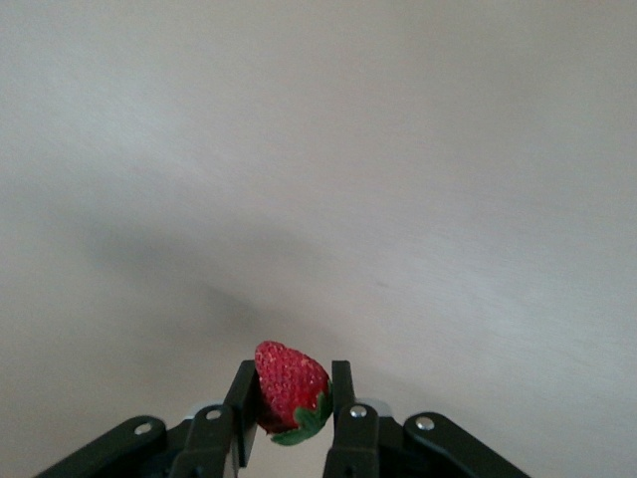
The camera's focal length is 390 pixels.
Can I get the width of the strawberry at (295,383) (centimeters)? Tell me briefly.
2.6 cm or so.
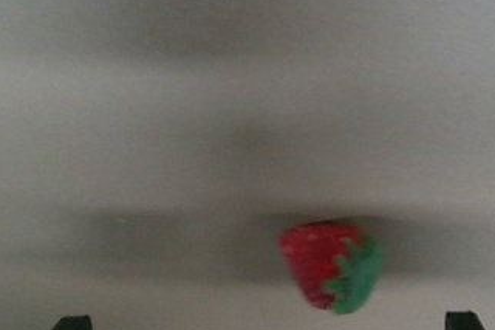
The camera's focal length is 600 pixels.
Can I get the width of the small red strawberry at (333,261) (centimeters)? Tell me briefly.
3.2 cm or so.
